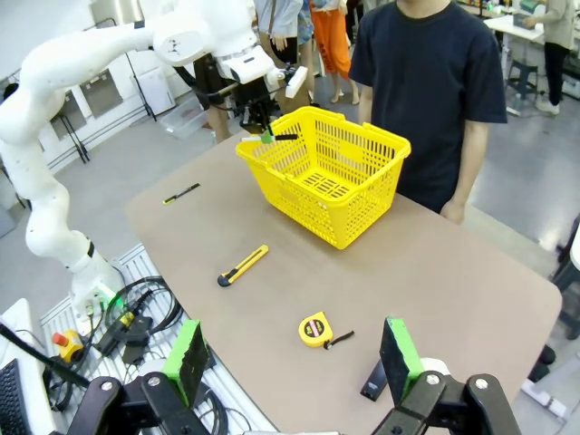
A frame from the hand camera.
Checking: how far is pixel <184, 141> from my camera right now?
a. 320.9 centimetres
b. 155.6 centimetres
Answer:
a.
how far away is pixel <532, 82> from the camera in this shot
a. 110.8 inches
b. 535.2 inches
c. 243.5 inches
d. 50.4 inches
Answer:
a.
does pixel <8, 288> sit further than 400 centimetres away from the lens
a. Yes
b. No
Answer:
b.
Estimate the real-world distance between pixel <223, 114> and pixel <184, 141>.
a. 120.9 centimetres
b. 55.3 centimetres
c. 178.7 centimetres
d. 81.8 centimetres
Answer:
d.
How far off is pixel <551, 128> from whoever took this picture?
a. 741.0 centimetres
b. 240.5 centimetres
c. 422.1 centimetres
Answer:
b.
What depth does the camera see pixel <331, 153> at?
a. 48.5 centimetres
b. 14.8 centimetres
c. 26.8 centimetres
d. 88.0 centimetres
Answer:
d.
